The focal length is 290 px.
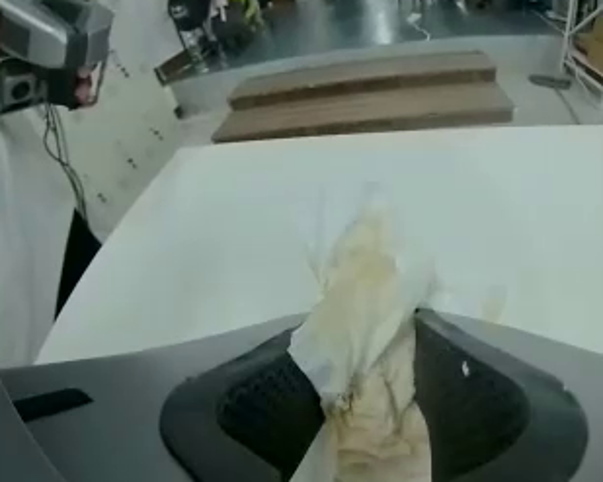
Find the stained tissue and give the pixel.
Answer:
(358, 280)

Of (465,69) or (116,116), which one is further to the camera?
(116,116)

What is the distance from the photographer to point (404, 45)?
5.420ft

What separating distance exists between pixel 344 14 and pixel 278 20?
0.880m

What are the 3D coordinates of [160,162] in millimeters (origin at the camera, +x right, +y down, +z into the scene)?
(-970, -488, 1949)

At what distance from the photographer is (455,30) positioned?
5.264 feet

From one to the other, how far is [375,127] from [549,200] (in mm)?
1451

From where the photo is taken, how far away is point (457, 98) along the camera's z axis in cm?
135.9

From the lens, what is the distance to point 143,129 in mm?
1809

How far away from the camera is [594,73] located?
105.4 centimetres

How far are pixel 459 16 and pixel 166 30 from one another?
2702 mm

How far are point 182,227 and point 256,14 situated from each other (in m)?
3.325

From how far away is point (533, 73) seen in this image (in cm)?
148.1

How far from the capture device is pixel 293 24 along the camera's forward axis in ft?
8.461

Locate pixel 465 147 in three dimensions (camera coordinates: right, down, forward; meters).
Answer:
(0.105, -0.058, 0.164)

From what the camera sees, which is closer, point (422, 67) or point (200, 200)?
point (200, 200)

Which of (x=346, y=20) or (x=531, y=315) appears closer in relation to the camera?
(x=531, y=315)

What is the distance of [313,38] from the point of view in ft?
6.925
